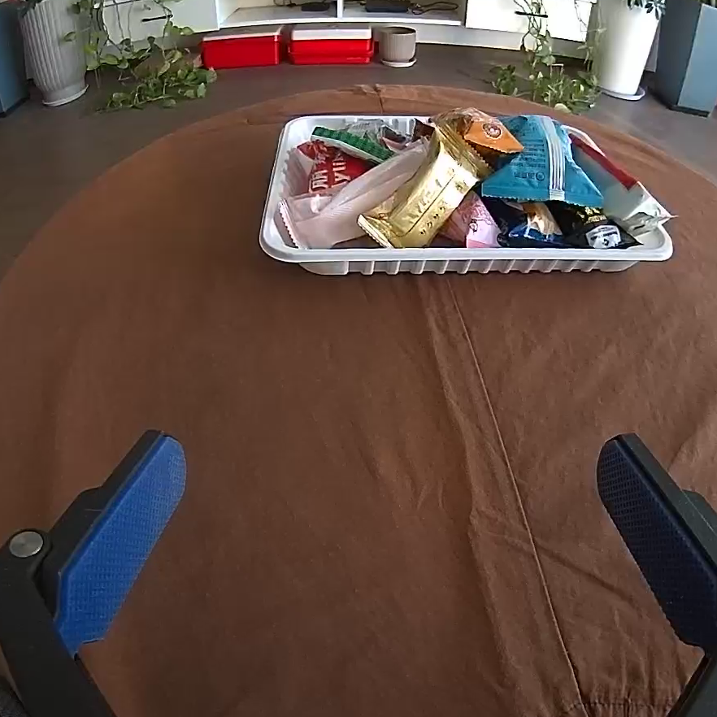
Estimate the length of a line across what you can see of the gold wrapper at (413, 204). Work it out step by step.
True size: about 8.3 cm
Edges: (380, 244), (466, 144)
Apparent size = sqrt((466 - 380)^2 + (244 - 144)^2) = 132 px
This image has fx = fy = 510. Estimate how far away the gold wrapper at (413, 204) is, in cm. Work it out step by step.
Distance = focal length * true size / apparent size = 510 * 8.3 / 132 = 32.1 cm
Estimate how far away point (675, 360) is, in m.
0.268
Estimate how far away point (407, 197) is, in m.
0.297
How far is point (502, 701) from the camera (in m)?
0.142
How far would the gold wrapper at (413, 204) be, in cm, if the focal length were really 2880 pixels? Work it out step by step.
Distance = focal length * true size / apparent size = 2880 * 8.3 / 132 = 181.1 cm
